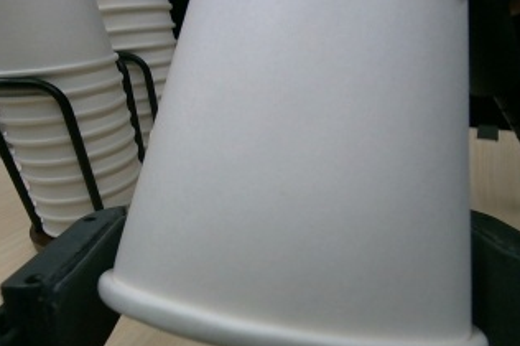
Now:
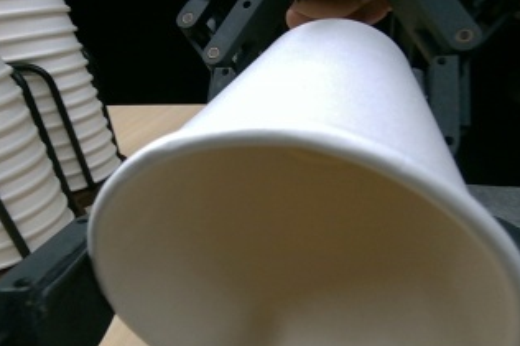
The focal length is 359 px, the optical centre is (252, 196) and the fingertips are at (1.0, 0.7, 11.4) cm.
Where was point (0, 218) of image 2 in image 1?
[89, 191]
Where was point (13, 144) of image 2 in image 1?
[110, 124]
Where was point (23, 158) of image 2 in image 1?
[116, 139]
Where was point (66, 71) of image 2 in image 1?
[160, 64]
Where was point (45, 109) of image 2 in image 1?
[138, 97]
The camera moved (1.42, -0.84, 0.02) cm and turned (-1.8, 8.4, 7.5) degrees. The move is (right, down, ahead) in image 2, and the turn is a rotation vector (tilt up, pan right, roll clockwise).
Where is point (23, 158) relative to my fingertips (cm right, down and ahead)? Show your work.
In image 1: (116, 139)
Lens distortion: small, but the point shifts too little to triangulate reliably
Depth ≈ 23.7 cm
Right of the camera = (x - centre x) · depth / focal length = (23 - 252) · 23.7 / 359 = -15.1 cm
Down from the camera = (y - centre y) · depth / focal length = (158 - 196) · 23.7 / 359 = -2.5 cm
Offset = (right, down, depth) - fingertips = (-15.1, -2.5, 23.7) - (1.0, 0.7, 11.4) = (-16.1, -3.2, 12.3) cm
Between the fingers? no
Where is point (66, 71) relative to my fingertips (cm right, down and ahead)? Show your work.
In image 1: (160, 64)
Lens distortion: small, but the point shifts too little to triangulate reliably
Depth ≈ 29.3 cm
Right of the camera ≈ -15.3 cm
Down from the camera ≈ -10.3 cm
Offset = (right, down, depth) - fingertips = (-15.3, -10.3, 29.3) - (1.0, 0.7, 11.4) = (-16.3, -11.0, 17.9) cm
Between the fingers? no
